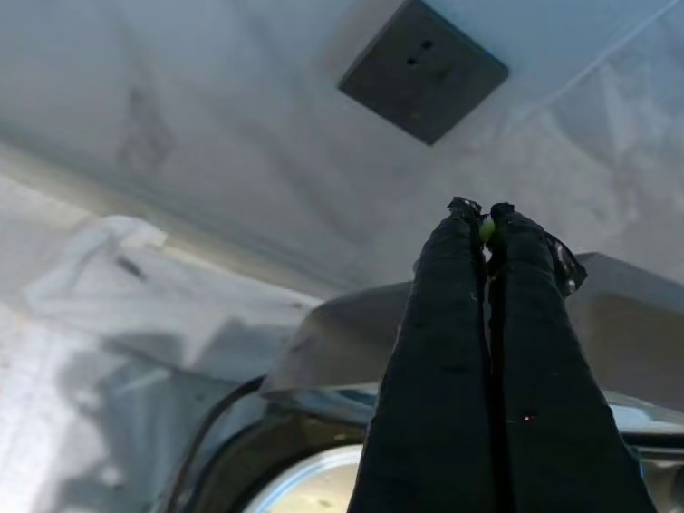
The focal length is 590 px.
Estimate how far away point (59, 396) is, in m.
0.464
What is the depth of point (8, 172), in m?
0.507
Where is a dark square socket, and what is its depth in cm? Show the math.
Pixel: (422, 69)
Endpoints: (373, 38), (468, 114)
Span in the image = √((468 − 373)² + (114 − 38)²) = 122 px
Actual span ≈ 9.1 cm
Depth = focal length × actual span / span in the image = 590 × 9.1 / 122 = 44.0 cm
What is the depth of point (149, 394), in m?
0.507
